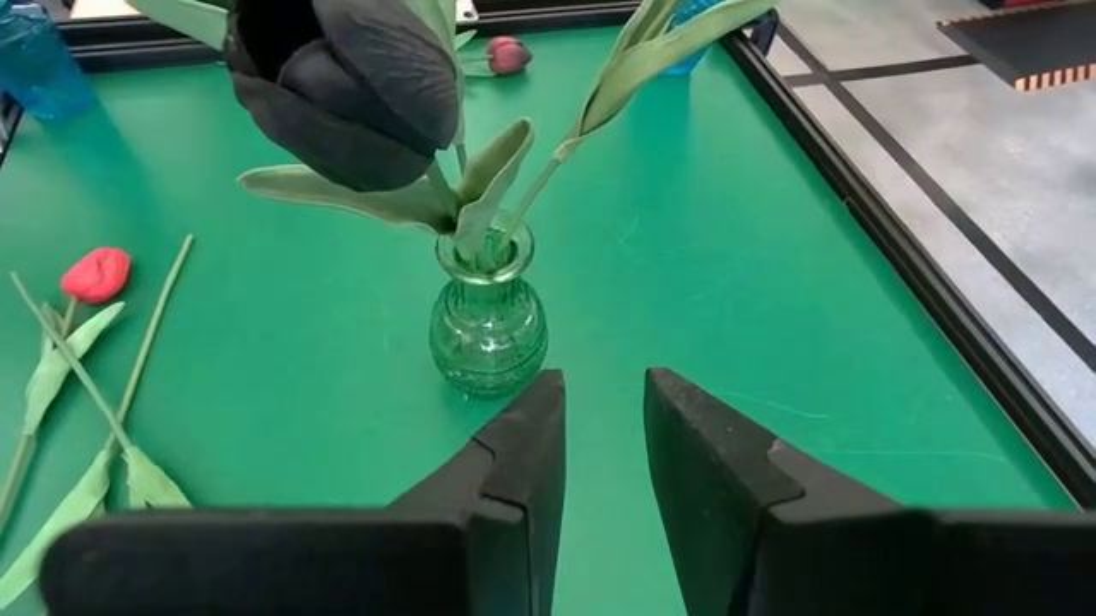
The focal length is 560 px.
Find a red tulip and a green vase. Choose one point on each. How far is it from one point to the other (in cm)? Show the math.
Red tulip: pixel (96, 276), depth: about 39.4 cm
Green vase: pixel (488, 325), depth: about 31.7 cm
Gap across the image: about 28.9 cm
Depth gap = 39.4 - 31.7 = 7.7 cm
Straight-line distance = sqrt(gap across the image^2 + depth gap^2) = sqrt(28.9^2 + 7.7^2) = 29.9 cm
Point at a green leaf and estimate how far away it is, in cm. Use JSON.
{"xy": [286, 182], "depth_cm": 13.9}
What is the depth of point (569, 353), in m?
0.403
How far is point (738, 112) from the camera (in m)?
0.583
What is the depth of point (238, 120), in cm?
52.7
